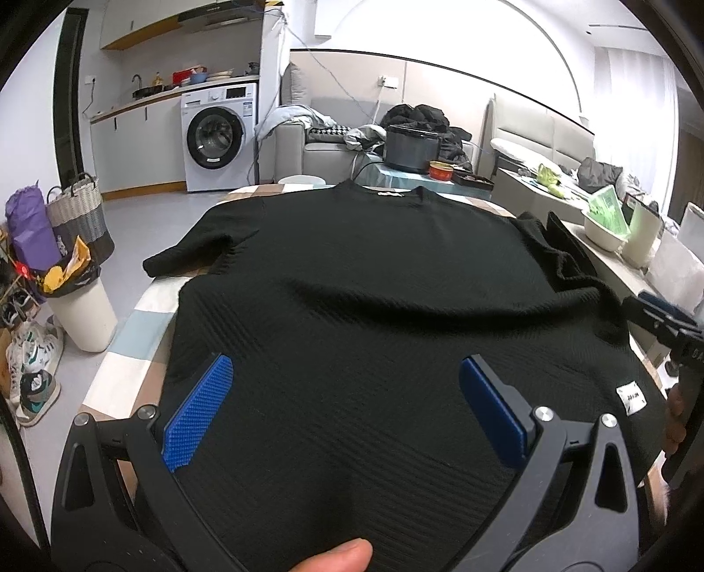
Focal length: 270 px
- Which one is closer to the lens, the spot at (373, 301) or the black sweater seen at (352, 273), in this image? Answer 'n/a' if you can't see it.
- The spot at (373, 301)
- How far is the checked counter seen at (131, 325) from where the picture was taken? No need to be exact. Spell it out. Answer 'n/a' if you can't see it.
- Twenty-eight centimetres
